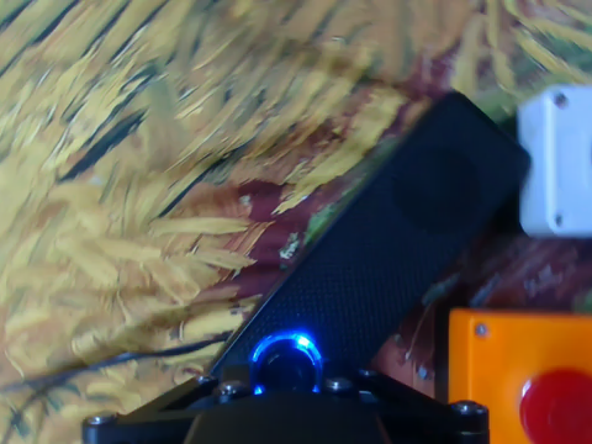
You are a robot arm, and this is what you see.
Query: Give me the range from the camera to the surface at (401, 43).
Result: ~13.1 in
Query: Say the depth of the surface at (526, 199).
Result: ~11.3 in
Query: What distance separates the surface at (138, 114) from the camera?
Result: ~13.1 in
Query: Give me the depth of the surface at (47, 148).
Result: ~13.1 in
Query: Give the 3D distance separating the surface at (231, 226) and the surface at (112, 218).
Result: ~2.8 in
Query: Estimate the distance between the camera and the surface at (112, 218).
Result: ~13.0 in
